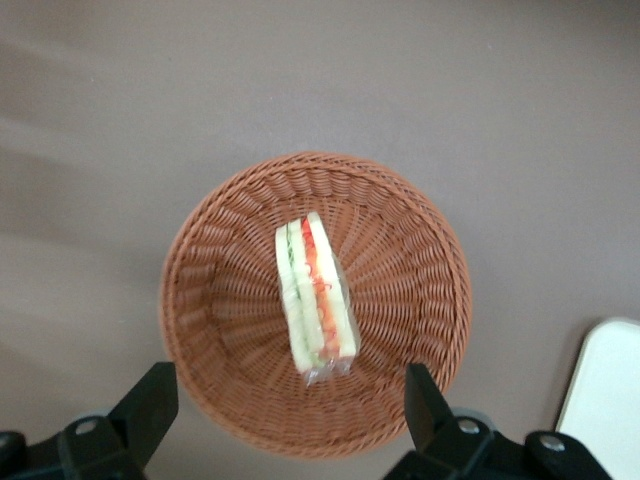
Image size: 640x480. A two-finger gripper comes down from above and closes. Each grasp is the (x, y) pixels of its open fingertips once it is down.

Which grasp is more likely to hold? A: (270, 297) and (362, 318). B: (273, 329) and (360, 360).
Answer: B

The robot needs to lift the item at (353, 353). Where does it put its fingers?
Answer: [[274, 327], [359, 288]]

